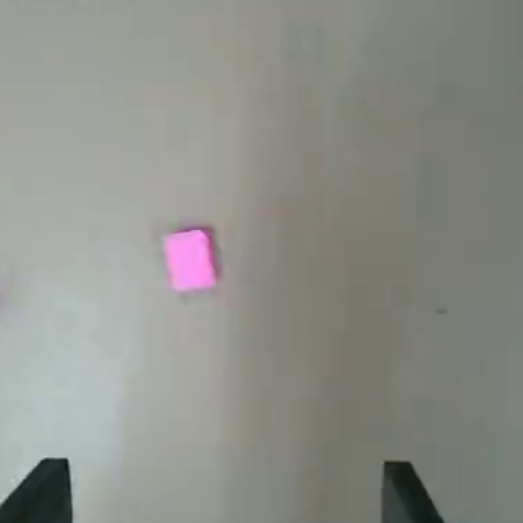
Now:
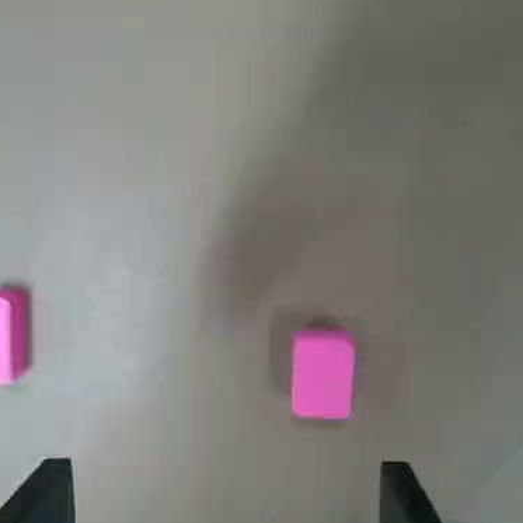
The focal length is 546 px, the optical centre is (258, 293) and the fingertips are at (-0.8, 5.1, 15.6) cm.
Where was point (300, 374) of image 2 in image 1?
[173, 260]
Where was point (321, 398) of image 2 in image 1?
[191, 274]
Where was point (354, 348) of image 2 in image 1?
[204, 234]
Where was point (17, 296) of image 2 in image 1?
out of view
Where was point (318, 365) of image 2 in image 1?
[184, 250]
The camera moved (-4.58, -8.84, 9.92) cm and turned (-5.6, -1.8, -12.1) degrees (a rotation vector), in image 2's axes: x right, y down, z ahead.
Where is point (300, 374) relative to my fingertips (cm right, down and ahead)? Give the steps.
In image 1: (173, 260)
Lens distortion: small
Without the rotation = (173, 260) rotated by (5.6, 1.8, 12.1) degrees = (204, 191)
Parallax in y = 191 − 374 = -183 px
Pixels from centre = 191 − 293 = -102 px
Depth = (focal length × move down − pixels from centre × move ahead) / parallax = (546 × (-8.84) − (-102) × 9.92) / (-183) = (-4826.64 − (-1011.84)) / (-183) = -3814.8 / (-183) = 20.8 cm
Right of the camera = (x − centre x) × depth / focal length = (300 − 258) × 20.8 / 546 = 1.6 cm
Down from the camera = (y − centre y) × depth / focal length = (374 − 293) × 20.8 / 546 = 3.1 cm
Offset = (right, down, depth) − fingertips = (1.6, 3.1, 20.8) − (-0.8, 5.1, 15.6) = (2.4, -2.0, 5.2) cm
Would closing now pinch that exact spot? no
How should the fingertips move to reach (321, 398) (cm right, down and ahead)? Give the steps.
In image 1: (191, 274)
Lens distortion: small
Without the rotation = (191, 274) rotated by (5.6, 1.8, 12.1) degrees = (219, 209)
Parallax in y = 209 − 398 = -189 px
Pixels from centre = 209 − 293 = -84 px
Depth = (focal length × move down − pixels from centre × move ahead) / parallax = (546 × (-8.84) − (-84) × 9.92) / (-189) = (-4826.64 − (-833.28)) / (-189) = -3993.36 / (-189) = 21.1 cm
Right of the camera = (x − centre x) × depth / focal length = (321 − 258) × 21.1 / 546 = 2.4 cm
Down from the camera = (y − centre y) × depth / focal length = (398 − 293) × 21.1 / 546 = 4.1 cm
Offset = (right, down, depth) − fingertips = (2.4, 4.1, 21.1) − (-0.8, 5.1, 15.6) = (3.2, -1.0, 5.5) cm
Would closing now pinch that exact spot? no
